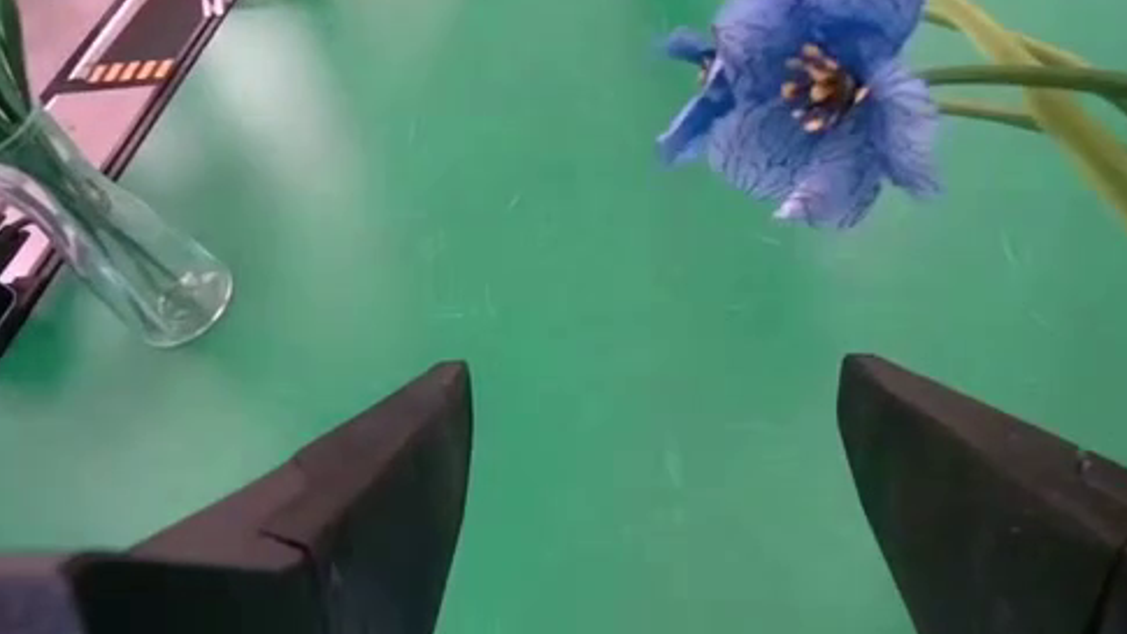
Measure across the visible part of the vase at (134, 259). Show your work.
Real size ≈ 14.3 cm
Opposite edges: (1, 143), (211, 326)
Size in pixels = √((211 − 1)² + (326 − 143)²) = 279 px
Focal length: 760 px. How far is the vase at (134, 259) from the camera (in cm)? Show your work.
Distance from the camera = focal length × real size / size in pixels = 760 × 14.3 / 279 = 39.0 cm
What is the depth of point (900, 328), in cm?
33.9
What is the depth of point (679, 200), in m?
0.413
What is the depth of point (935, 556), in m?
0.083
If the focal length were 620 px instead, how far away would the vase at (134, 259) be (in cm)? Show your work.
Distance from the camera = focal length × real size / size in pixels = 620 × 14.3 / 279 = 31.8 cm
